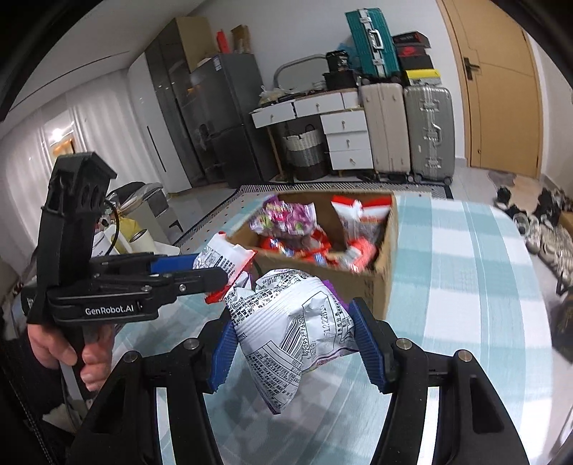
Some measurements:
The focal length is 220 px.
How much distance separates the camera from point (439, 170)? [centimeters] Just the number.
133.6
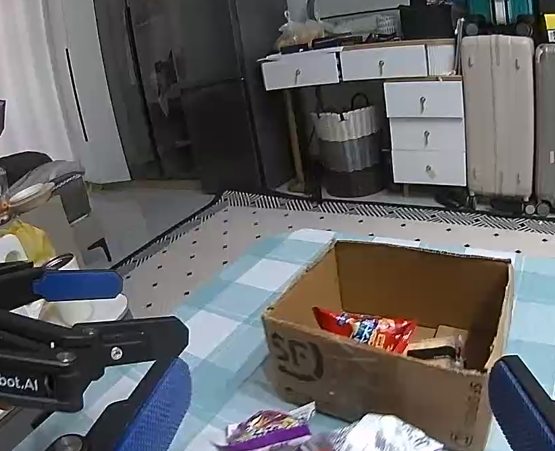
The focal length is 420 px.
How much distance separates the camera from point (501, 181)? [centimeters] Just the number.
163.7
